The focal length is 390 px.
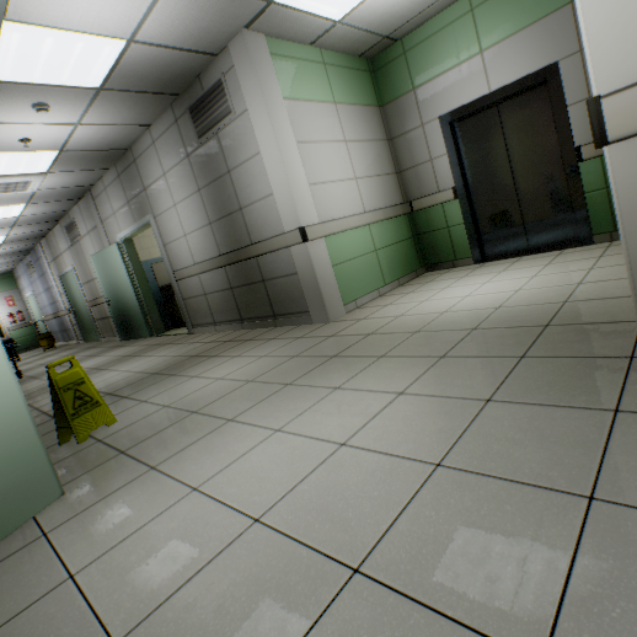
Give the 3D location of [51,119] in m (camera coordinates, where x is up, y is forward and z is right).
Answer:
(2.48, 4.94, -3.30)

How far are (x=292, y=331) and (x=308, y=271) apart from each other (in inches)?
29.9

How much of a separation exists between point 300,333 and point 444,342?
2047 millimetres

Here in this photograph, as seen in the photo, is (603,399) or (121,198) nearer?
(603,399)

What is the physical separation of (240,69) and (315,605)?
4769 mm

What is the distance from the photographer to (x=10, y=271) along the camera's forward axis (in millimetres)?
16680

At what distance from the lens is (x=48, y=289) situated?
44.9ft

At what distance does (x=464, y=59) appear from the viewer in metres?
4.66

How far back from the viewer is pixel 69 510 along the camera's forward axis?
2110 mm

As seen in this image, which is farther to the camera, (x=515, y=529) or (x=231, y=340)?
(x=231, y=340)

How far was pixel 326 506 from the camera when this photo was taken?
1489 mm

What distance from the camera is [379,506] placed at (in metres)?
1.40

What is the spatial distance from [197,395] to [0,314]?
1774cm

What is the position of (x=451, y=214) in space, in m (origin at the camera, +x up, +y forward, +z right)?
(1.52, 5.50, 1.95)

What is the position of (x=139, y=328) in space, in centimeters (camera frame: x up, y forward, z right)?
(-18, 862, -374)

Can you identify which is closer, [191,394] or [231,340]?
[191,394]

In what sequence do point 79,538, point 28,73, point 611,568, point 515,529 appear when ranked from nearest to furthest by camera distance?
point 611,568 < point 515,529 < point 79,538 < point 28,73

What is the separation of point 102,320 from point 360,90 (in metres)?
8.81

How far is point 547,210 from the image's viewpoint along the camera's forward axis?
4722 mm

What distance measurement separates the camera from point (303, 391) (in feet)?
8.84

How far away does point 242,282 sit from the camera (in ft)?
18.4

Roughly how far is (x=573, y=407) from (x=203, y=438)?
1966 millimetres

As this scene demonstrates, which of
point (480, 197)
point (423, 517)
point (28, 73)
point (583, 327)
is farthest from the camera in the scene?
point (480, 197)
